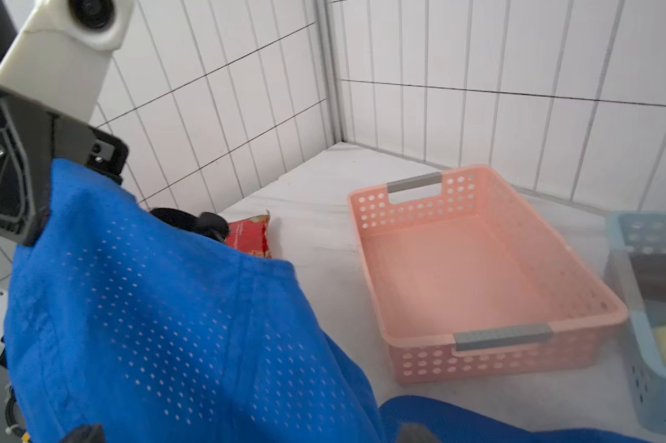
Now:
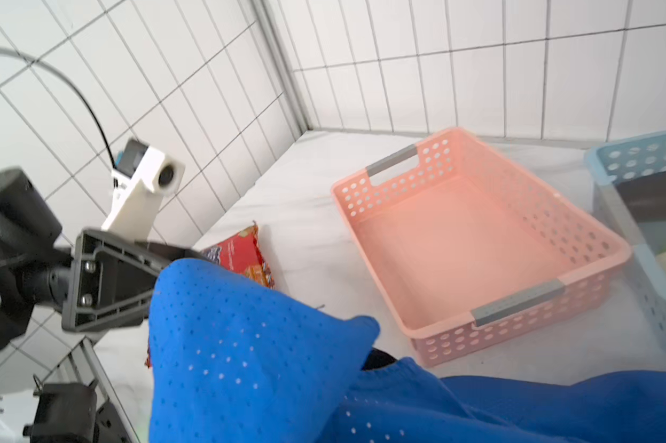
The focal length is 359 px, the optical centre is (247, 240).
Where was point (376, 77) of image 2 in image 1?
[419, 103]
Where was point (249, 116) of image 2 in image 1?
[288, 112]
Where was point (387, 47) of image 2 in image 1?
[436, 75]
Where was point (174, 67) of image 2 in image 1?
[226, 45]
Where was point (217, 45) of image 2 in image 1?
[272, 36]
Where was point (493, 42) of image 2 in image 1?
[542, 92]
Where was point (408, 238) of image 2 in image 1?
[413, 261]
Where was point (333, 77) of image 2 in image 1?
[378, 94]
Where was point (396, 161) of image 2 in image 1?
[418, 184]
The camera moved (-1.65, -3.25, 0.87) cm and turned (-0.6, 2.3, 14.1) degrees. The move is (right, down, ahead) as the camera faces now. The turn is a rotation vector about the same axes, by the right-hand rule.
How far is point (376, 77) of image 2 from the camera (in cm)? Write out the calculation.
Match in image 1: (419, 103)
Lens distortion: small, but non-square pixels can throw off triangulation
Estimated depth ≈ 73.4 cm
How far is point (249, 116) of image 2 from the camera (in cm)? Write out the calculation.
Match in image 1: (288, 112)
Lens distortion: small, but non-square pixels can throw off triangulation
Estimated depth ≈ 87.3 cm
